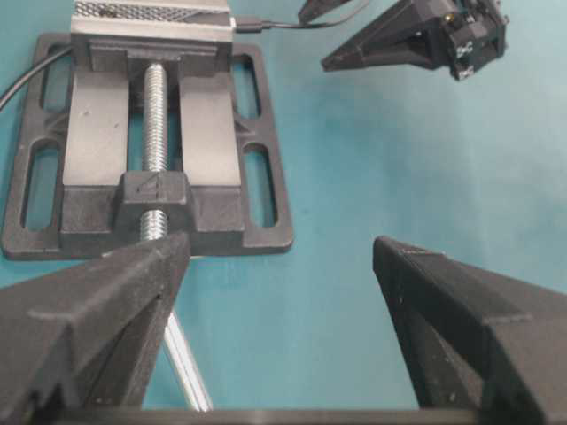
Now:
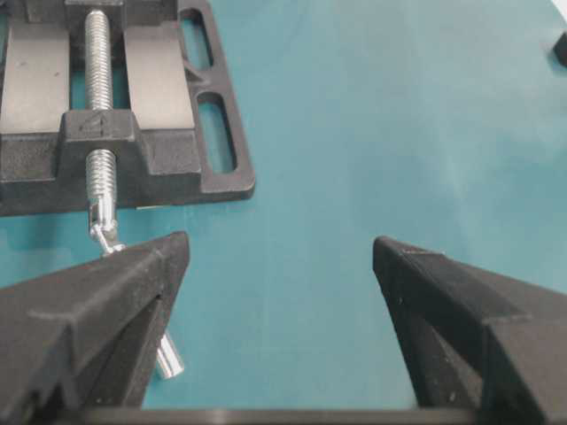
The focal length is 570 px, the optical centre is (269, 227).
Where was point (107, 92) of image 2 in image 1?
[163, 151]
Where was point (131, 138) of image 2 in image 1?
[183, 201]
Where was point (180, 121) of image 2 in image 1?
[227, 178]
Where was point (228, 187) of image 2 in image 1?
[268, 242]
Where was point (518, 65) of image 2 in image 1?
[559, 123]
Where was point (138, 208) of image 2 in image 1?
hidden
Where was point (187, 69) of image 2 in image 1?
[236, 121]
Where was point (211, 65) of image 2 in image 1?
[258, 114]
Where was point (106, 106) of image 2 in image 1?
[161, 165]
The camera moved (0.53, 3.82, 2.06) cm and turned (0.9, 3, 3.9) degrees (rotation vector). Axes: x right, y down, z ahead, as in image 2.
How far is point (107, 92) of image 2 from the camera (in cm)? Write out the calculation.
Match in image 1: (163, 151)
Lens distortion: small
With the camera's turn undone = (163, 151) rotated by (-0.9, -3, -3.9) degrees = (127, 168)
Disparity in y = 168 - 92 = 76 px
Pixels from centre = 168 - 227 = -59 px
Depth = (focal length * move down - pixels from centre * move ahead) / disparity = (570 * 3.82 - (-59) * 2.06) / 76 = (2177.4 - (-121.54)) / 76 = 2298.94 / 76 = 30.2 cm
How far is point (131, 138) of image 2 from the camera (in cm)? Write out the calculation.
Match in image 1: (183, 201)
Lens distortion: small
With the camera's turn undone = (183, 201) rotated by (-0.9, -3, -3.9) degrees = (151, 217)
Disparity in y = 217 - 138 = 79 px
Pixels from centre = 217 - 227 = -10 px
Depth = (focal length * move down - pixels from centre * move ahead) / disparity = (570 * 3.82 - (-10) * 2.06) / 79 = (2177.4 - (-20.6)) / 79 = 2198 / 79 = 27.8 cm
